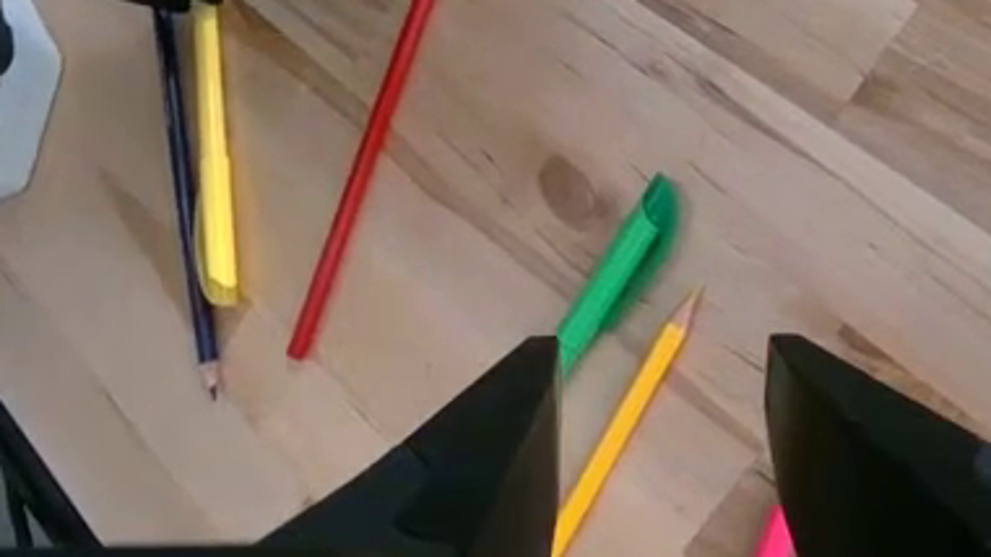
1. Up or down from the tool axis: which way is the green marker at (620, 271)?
down
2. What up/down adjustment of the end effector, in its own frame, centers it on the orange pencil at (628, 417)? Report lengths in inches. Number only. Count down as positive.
3.7
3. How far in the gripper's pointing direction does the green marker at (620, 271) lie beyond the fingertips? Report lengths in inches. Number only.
5.9
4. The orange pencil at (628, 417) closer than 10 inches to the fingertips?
yes
